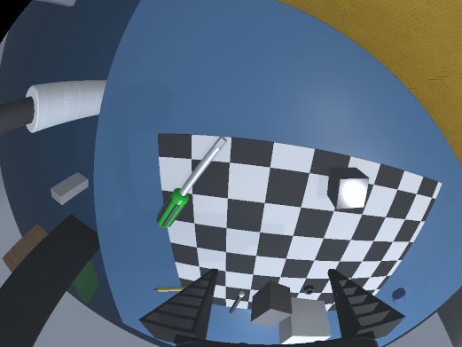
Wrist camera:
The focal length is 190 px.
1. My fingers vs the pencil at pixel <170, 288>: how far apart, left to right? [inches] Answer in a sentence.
The side offset from the fingertips to the pencil at pixel <170, 288> works out to 7.0 inches to the left.
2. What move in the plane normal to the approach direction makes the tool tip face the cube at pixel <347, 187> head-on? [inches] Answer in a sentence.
Along its own axes, the gripper should go toward the cube at pixel <347, 187> by 2.7 inches to the right and 1.9 inches up.
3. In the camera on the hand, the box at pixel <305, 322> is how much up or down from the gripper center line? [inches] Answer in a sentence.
In the wrist view, the vertical jog that puts the tool tip in line with the box at pixel <305, 322> is 7.2 inches down.
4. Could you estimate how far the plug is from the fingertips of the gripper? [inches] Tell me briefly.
Straight-line range from the fingertips to the plug: 14.6 inches.
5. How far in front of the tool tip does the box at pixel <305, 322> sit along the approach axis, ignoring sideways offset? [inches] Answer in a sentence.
Depth-wise, along the approach, the box at pixel <305, 322> lies in front of the fingers by 2.0 inches.
